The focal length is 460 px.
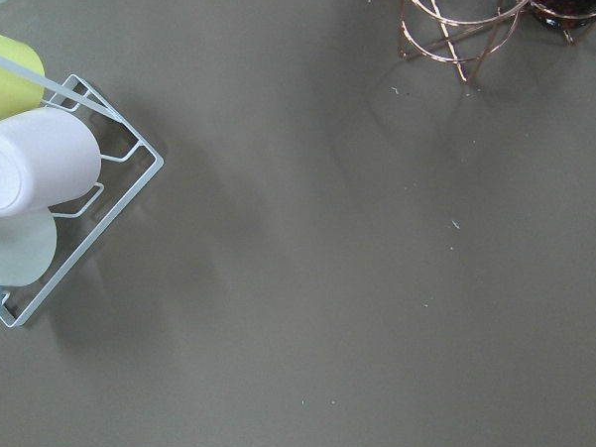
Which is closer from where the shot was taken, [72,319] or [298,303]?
[298,303]

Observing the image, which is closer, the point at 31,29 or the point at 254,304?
the point at 254,304

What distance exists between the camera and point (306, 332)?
1.338 feet

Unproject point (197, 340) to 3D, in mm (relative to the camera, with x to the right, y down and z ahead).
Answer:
(-93, 108, 427)

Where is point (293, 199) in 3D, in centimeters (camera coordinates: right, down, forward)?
(-0.4, -2.2, 41.7)

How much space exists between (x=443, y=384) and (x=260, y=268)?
18.4 centimetres

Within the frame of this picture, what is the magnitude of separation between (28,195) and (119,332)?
18.5 centimetres

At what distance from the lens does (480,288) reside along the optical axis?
0.382m

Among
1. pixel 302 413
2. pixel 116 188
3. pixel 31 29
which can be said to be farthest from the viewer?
pixel 31 29

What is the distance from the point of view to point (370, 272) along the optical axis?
40.0cm

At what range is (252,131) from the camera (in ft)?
1.402

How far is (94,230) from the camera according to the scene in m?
0.442

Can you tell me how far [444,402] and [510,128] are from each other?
235 millimetres

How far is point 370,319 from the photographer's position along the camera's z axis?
39.8 cm

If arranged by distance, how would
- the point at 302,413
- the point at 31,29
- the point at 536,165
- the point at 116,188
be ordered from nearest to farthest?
the point at 536,165 < the point at 302,413 < the point at 116,188 < the point at 31,29

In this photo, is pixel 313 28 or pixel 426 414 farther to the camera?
pixel 313 28

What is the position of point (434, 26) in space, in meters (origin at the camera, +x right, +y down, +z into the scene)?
(0.119, -0.171, 0.401)

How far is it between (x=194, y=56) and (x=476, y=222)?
0.984 ft

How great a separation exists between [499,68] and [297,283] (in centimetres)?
25.2

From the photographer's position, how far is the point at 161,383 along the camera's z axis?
431 mm

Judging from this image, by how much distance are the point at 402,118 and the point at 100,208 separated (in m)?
0.299

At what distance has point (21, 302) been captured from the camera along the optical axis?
46.4 cm

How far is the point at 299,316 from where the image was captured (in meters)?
0.410
